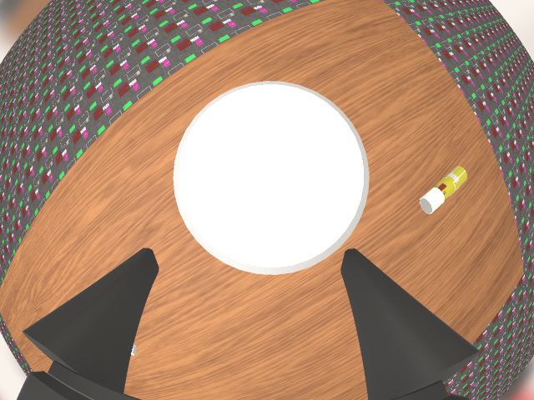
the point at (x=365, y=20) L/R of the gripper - Right
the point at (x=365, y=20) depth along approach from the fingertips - 19 centimeters
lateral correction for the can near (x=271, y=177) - Right
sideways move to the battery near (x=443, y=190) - 17 centimeters to the right
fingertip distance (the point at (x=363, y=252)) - 13 centimeters
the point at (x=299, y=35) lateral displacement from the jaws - 4 centimeters to the right
